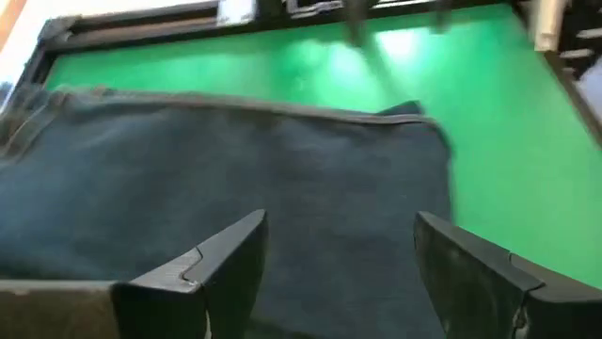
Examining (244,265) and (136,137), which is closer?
(244,265)

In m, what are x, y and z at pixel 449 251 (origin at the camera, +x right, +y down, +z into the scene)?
(0.038, 0.021, 0.079)

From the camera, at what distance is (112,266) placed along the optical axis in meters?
0.268

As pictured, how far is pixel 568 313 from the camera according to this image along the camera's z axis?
0.154ft

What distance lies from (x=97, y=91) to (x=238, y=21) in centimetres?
22.4

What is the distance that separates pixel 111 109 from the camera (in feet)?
1.190

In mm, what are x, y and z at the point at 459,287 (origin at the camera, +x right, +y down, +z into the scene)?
(39, 29, 75)

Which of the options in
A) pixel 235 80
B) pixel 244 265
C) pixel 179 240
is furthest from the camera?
pixel 235 80

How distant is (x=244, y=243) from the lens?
0.080 metres

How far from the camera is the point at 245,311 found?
8.3 cm

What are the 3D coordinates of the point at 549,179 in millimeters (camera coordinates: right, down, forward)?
(266, 7, 325)

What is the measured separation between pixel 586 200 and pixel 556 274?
0.347 meters

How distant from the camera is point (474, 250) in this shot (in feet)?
0.235

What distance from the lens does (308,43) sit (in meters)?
0.454

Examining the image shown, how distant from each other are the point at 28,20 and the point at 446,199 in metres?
0.720

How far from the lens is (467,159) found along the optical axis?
0.346 m

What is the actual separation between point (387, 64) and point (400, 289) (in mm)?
303

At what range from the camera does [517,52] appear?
416 mm

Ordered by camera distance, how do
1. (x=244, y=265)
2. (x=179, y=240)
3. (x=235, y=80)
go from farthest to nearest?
(x=235, y=80) → (x=179, y=240) → (x=244, y=265)

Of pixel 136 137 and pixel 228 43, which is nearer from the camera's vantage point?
pixel 136 137

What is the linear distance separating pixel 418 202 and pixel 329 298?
12.2cm

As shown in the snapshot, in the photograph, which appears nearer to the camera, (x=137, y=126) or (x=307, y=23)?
(x=137, y=126)

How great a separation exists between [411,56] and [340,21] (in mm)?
127
